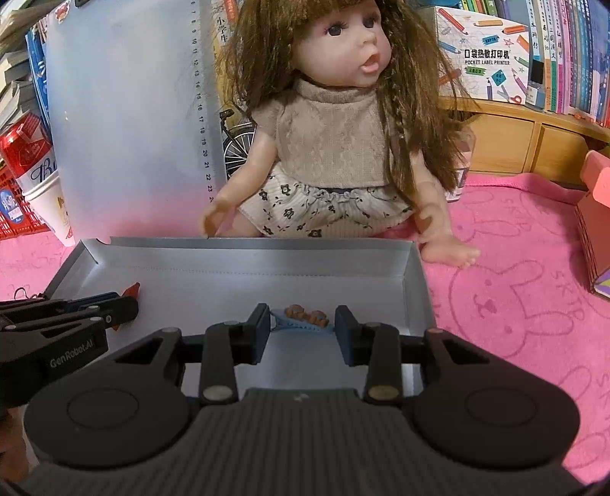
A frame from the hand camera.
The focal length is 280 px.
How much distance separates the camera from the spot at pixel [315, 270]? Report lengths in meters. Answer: About 0.194m.
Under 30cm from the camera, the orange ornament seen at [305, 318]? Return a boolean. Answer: True
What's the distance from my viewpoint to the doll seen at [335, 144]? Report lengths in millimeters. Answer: About 198mm.
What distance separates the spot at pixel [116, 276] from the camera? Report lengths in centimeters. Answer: About 21.8cm.
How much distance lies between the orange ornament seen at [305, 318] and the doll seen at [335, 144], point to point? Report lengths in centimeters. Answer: About 12.3cm.
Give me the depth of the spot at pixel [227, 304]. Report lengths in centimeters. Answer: About 18.7cm.
